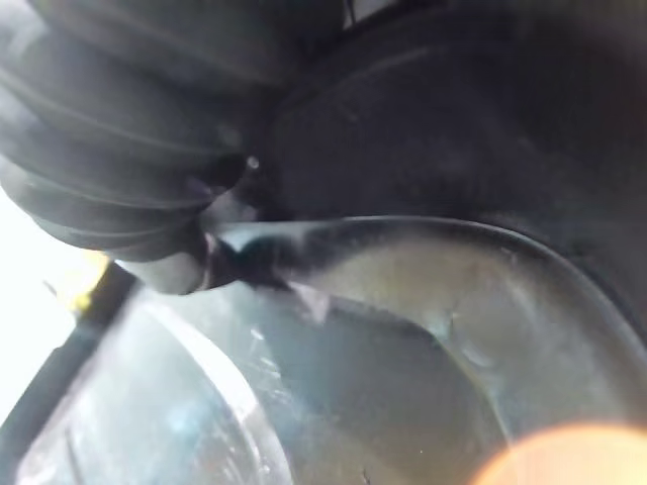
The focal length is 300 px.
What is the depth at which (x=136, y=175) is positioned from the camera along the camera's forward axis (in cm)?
6.9

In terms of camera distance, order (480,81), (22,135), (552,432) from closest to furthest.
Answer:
(22,135), (480,81), (552,432)

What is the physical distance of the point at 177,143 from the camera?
6.9 centimetres

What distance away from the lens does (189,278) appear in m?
0.120

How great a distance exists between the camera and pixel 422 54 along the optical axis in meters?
0.083

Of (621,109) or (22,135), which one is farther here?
(621,109)

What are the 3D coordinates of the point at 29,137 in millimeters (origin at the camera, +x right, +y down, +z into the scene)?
(-57, -24, 60)

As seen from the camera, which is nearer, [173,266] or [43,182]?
[43,182]

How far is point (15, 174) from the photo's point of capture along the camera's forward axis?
6.8 cm

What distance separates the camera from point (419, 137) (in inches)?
3.76

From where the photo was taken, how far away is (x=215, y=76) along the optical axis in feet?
0.201

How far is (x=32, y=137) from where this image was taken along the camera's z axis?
6.0 cm

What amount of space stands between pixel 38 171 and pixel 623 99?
0.162 meters

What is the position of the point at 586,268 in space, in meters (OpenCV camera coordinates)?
(0.110, 0.005, 0.123)

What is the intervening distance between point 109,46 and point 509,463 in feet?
0.612

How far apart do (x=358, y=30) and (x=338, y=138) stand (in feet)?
0.112

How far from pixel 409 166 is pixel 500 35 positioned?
42 mm

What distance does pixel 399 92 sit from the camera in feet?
0.293

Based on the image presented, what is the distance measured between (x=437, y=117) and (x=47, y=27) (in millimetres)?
91

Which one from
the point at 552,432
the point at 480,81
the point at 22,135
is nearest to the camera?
the point at 22,135

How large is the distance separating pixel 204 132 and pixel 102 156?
0.021m

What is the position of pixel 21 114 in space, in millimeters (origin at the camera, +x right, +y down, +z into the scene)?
(-62, -30, 63)

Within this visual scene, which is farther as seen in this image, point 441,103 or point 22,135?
point 441,103
